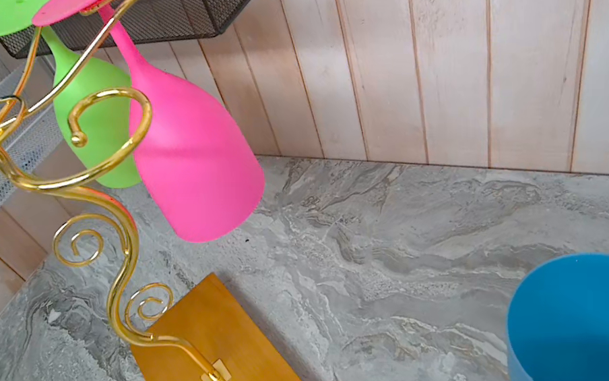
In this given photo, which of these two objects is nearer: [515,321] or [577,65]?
[515,321]

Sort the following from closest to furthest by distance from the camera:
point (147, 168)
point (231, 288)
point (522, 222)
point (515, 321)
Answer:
point (515, 321), point (147, 168), point (522, 222), point (231, 288)

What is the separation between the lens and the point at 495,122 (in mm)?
518

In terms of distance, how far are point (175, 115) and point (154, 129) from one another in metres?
0.02

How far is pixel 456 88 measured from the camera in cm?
50.8

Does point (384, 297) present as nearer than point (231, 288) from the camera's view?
Yes

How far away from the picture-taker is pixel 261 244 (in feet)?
1.82

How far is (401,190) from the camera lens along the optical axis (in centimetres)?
54.7

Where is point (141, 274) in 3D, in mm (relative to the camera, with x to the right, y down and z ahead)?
(-220, 104, 577)

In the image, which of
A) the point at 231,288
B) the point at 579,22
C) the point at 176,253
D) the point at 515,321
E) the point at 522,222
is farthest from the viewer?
the point at 176,253

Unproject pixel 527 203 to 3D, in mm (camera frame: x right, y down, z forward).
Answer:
(222, 13, 487)

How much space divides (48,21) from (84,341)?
419 millimetres

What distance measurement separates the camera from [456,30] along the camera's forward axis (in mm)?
467

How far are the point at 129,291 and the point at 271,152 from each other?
28.1 centimetres

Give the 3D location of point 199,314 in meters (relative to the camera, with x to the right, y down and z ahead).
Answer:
(-0.117, 0.126, 0.480)

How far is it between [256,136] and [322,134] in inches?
4.43

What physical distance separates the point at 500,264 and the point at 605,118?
169 millimetres

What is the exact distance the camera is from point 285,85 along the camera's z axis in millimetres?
594

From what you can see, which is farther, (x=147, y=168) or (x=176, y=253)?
(x=176, y=253)

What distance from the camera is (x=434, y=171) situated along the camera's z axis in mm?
552

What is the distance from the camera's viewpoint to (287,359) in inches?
17.52

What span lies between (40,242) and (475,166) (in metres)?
0.68

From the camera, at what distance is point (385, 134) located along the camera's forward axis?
0.59 meters
